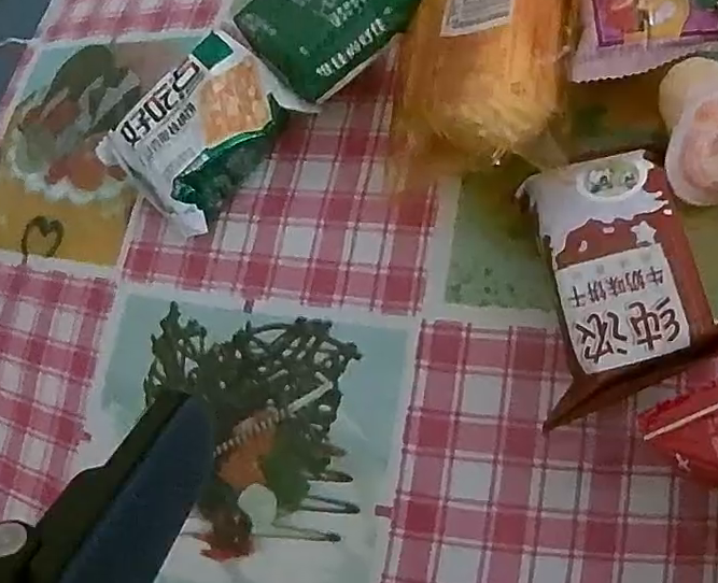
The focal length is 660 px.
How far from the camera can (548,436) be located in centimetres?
18.6

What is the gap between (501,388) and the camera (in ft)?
0.64

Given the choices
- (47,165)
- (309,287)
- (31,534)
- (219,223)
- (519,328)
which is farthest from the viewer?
(47,165)

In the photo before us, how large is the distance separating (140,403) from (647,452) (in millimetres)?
171

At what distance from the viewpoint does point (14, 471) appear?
237mm

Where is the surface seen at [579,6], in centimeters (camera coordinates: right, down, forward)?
(7.3, -9.7, 20.2)

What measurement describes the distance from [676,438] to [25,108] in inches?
13.03

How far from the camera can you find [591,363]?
0.17 meters

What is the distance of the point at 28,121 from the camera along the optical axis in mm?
306

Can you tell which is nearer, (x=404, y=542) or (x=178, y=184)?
(x=404, y=542)

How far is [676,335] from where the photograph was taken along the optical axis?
0.16 meters

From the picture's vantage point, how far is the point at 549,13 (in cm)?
19.4

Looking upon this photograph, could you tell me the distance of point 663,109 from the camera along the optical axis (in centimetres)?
19.1

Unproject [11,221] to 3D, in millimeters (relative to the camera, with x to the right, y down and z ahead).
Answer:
(-168, -28, 284)

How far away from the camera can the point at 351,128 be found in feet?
0.80

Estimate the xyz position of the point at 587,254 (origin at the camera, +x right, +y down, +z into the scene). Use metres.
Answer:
(0.062, -0.010, 0.174)

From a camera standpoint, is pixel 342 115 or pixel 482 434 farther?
pixel 342 115

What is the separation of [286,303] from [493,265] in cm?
7.1

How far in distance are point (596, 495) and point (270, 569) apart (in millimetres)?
101

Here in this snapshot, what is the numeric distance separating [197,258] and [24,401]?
0.324 ft

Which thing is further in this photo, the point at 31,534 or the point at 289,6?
the point at 289,6

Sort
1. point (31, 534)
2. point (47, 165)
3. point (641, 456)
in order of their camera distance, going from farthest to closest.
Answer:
point (47, 165) → point (641, 456) → point (31, 534)

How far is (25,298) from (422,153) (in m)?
0.19
